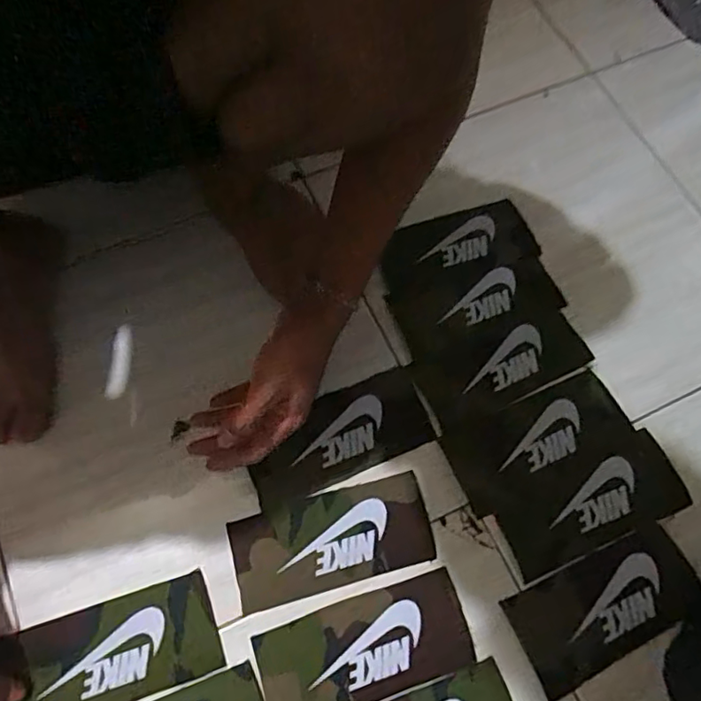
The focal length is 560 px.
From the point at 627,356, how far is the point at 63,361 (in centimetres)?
65.0

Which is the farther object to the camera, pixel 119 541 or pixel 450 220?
pixel 450 220

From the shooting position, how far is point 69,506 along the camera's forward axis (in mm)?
521

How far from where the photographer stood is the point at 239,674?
465 millimetres

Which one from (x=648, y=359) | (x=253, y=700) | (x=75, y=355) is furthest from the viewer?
(x=648, y=359)

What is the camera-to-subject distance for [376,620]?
0.482 metres

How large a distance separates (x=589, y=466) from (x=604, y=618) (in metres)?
0.130

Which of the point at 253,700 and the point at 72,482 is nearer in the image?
the point at 253,700

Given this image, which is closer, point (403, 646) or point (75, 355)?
point (403, 646)

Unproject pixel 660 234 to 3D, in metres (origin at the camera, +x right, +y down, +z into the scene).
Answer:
(0.375, -0.140, 0.683)

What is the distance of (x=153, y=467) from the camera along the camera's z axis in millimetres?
540

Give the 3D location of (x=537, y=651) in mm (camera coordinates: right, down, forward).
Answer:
(158, 255, 477)

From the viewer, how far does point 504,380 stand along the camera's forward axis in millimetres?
564

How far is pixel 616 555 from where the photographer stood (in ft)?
1.663

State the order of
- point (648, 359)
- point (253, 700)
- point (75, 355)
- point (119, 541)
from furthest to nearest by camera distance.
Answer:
1. point (648, 359)
2. point (75, 355)
3. point (119, 541)
4. point (253, 700)

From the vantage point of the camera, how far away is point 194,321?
23.72 inches

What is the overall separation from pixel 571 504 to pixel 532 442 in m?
0.065

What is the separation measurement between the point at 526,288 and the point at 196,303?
35.3 cm

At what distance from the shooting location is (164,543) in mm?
507

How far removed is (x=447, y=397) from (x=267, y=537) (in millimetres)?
214

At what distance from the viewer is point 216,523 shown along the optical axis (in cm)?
50.9

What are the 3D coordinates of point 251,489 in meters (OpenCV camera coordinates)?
(-0.091, 0.127, 0.519)

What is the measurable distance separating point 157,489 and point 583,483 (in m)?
0.397
